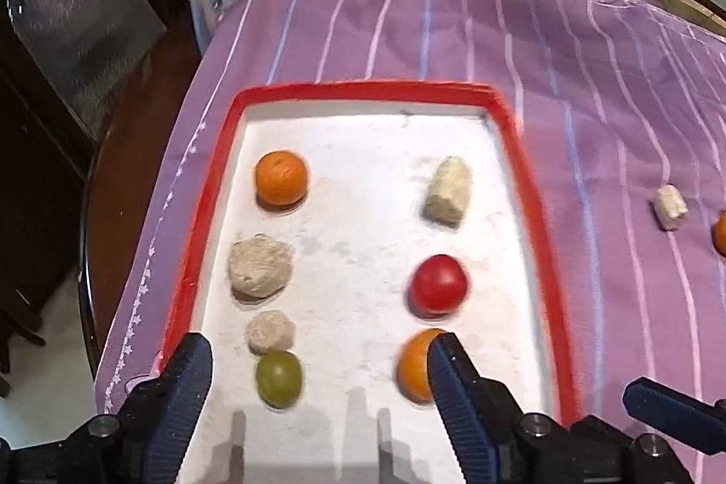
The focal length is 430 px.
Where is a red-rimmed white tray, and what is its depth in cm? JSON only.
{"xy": [355, 473], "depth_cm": 18.5}
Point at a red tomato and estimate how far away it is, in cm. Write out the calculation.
Location: (439, 283)
Opposite edges: (438, 255), (438, 315)
Size in pixels = 315 - 255 = 60 px
Physical size ≈ 3.2 cm
Distance from the camera = focal length × physical size / size in pixels = 430 × 3.2 / 60 = 22.9 cm
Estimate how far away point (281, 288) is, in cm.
24.9
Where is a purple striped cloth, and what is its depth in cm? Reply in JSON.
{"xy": [626, 99], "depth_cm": 31.6}
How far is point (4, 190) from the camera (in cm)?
89.4
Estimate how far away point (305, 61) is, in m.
0.350
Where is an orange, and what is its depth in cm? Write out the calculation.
Location: (281, 171)
Opposite edges: (278, 150), (284, 206)
Size in pixels = √((284 - 278)² + (206 - 150)²) = 56 px
Physical size ≈ 3.6 cm
Distance from the camera = focal length × physical size / size in pixels = 430 × 3.6 / 56 = 27.6 cm
